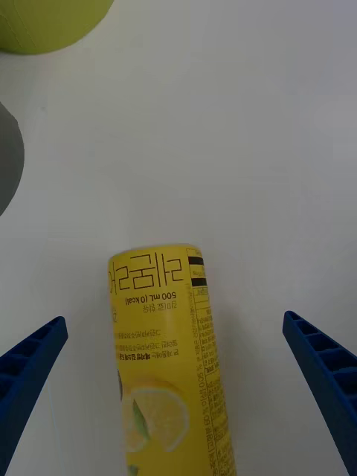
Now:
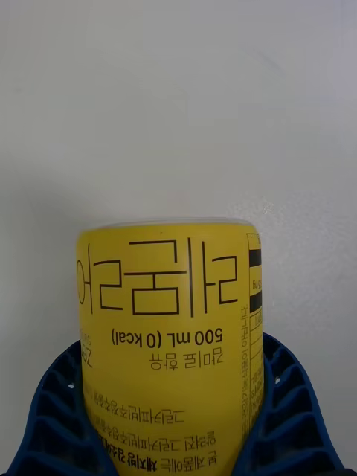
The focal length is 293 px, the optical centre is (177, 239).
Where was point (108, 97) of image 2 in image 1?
[125, 186]
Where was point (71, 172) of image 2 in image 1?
[106, 232]
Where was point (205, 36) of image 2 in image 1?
[178, 143]
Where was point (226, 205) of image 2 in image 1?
[200, 242]
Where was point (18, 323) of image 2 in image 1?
[80, 327]
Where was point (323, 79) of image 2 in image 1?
[251, 159]
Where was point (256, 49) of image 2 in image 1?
[209, 147]
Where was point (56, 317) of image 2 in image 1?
[103, 321]
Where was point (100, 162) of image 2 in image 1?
[123, 225]
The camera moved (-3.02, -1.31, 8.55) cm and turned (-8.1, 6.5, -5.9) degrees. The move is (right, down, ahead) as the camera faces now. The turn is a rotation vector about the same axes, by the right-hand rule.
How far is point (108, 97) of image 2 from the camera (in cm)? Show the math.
Match in image 1: (125, 186)
Lens distortion: small
Corrected for the turn = (125, 186) rotated by (8.1, -6.5, 5.9) degrees = (96, 132)
Shift in y = 132 - 97 = 35 px
Pixels from centre = 132 - 239 = -107 px
Depth = (focal length · move down - pixels from centre · move ahead) / shift = (293 · (-1.31) - (-107) · 8.55) / 35 = (-383.83 - (-914.85)) / 35 = 531.02 / 35 = 15.2 cm
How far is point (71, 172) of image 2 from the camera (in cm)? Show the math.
Match in image 1: (106, 232)
Lens distortion: small
Corrected for the turn = (106, 232) rotated by (8.1, -6.5, 5.9) degrees = (72, 180)
Shift in y = 180 - 172 = 8 px, too small to triangulate
Depth ≈ 14.5 cm
